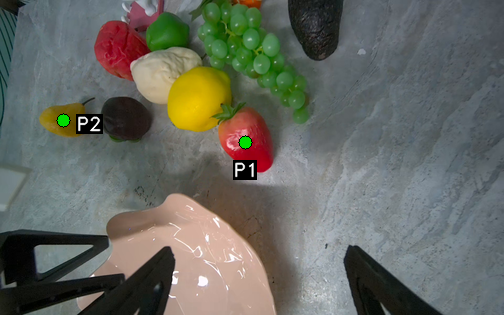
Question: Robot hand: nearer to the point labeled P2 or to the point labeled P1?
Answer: The point labeled P1

